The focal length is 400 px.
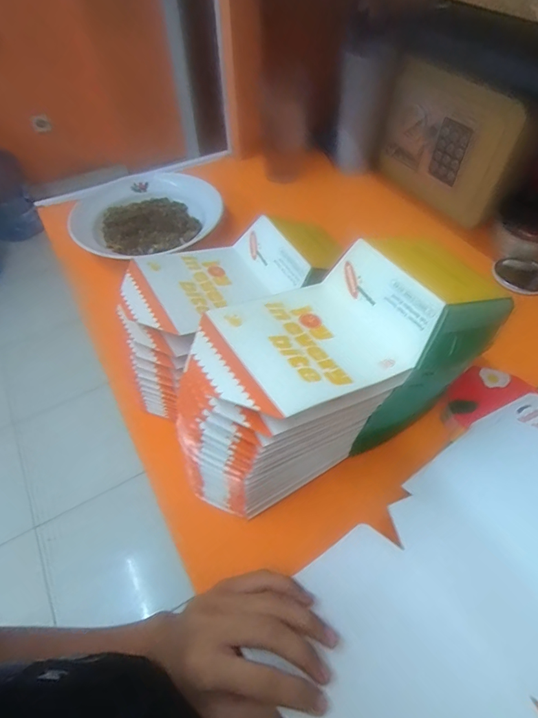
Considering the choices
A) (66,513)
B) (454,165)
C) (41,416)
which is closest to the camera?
(454,165)

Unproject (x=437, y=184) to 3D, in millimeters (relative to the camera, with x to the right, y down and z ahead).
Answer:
(246, -254, 586)

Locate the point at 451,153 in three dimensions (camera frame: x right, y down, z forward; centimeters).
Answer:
(25.1, -28.2, 55.2)

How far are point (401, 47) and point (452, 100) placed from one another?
11.8cm

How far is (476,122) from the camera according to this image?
0.51 m

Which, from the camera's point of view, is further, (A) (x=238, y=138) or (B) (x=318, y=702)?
(A) (x=238, y=138)

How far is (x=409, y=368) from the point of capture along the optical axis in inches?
11.06

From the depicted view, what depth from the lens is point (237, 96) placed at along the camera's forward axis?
64.3 centimetres

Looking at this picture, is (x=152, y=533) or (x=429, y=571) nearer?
(x=429, y=571)

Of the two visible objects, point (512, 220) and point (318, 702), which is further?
point (512, 220)

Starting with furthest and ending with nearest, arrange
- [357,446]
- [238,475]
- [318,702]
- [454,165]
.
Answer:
[454,165] → [357,446] → [238,475] → [318,702]

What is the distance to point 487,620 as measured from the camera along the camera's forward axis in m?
0.29

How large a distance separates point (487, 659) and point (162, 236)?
56.2 cm

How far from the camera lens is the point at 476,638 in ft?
0.93

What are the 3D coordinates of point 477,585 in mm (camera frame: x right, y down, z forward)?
(159, 172, 306)

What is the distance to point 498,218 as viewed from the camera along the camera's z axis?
1.849 feet

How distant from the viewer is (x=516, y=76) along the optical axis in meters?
0.47

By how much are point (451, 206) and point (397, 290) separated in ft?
1.24

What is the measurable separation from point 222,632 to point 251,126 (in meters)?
0.71

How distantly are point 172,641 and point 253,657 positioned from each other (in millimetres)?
74

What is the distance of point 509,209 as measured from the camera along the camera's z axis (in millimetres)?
560

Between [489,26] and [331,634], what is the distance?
65.1cm

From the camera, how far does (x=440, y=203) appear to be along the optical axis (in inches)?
23.27
